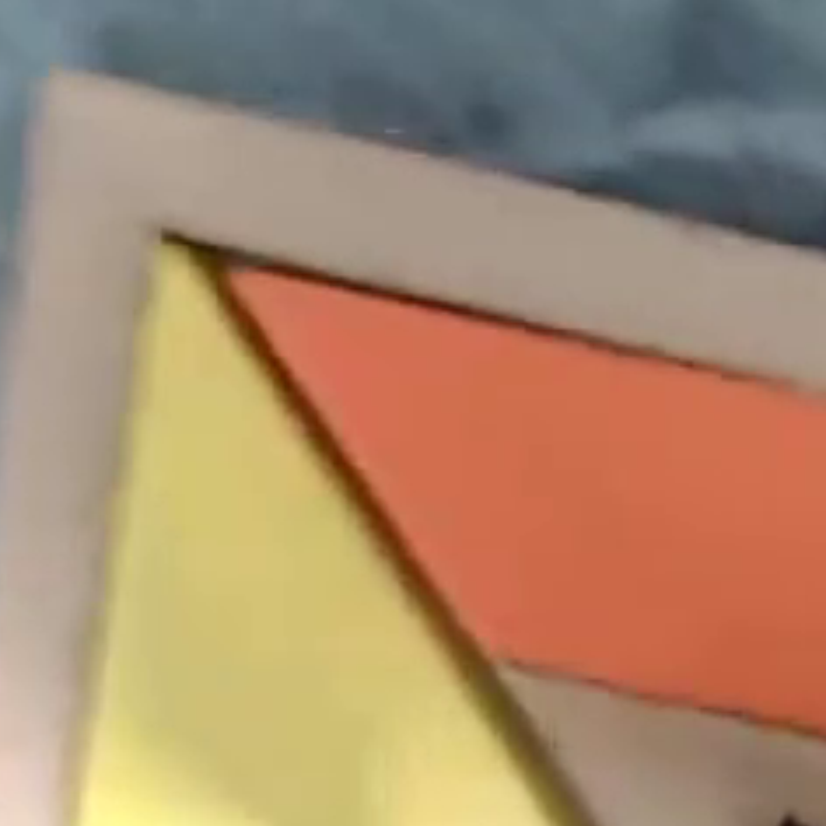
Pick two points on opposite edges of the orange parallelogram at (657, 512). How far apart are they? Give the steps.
Physical size ≈ 2.6 cm
Endpoints: (615, 690), (692, 366)
Size in the image = √((692 − 615)² + (690 − 366)²) = 333 px
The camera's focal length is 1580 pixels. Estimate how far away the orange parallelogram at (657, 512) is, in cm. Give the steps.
Distance from the camera = focal length × physical size / size in the image = 1580 × 2.6 / 333 = 12.3 cm
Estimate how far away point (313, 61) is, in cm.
12.3
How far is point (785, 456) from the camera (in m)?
0.120
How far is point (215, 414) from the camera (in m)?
0.122
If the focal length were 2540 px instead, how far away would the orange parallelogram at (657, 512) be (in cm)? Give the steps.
Distance from the camera = focal length × physical size / size in the image = 2540 × 2.6 / 333 = 19.8 cm
